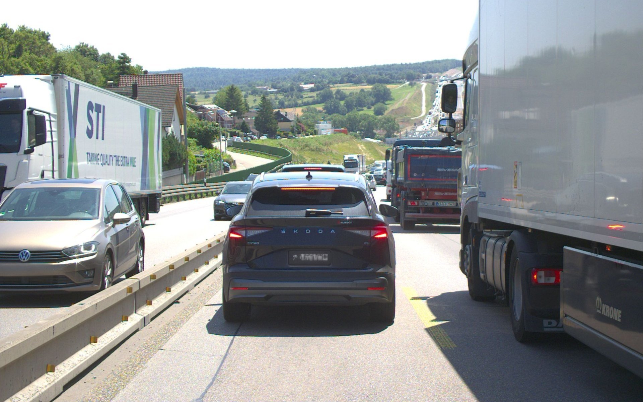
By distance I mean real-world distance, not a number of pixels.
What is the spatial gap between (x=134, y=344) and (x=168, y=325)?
4.87 feet

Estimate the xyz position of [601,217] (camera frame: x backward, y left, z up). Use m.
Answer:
(-7.62, -1.87, -0.13)

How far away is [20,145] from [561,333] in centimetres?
1724

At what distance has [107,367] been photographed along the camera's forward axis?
9.49 m

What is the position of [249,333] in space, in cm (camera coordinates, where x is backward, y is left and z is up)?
(-1143, 69, -135)

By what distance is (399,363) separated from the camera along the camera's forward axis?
966cm

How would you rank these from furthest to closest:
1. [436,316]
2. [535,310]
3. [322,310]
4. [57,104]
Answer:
[57,104] > [436,316] > [322,310] > [535,310]

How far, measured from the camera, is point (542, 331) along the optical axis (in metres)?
9.77

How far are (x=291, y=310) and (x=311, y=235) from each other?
88 cm

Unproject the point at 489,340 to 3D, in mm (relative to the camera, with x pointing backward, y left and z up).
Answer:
(-11002, -1633, -1366)

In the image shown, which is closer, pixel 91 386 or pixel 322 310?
pixel 91 386

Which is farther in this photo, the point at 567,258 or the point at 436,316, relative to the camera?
the point at 436,316

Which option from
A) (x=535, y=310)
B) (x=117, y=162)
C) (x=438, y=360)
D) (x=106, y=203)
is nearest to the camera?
(x=438, y=360)

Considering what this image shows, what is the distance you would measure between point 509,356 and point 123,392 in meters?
3.53

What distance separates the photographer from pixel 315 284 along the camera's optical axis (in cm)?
1109

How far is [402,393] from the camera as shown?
8332 mm

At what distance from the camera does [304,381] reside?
345 inches

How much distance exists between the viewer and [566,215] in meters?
8.74

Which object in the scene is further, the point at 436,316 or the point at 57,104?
the point at 57,104

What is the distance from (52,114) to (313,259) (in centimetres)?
1490

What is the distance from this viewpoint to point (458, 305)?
14.0 m

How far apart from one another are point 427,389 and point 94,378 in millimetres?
2580

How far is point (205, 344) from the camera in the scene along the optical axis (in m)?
10.6
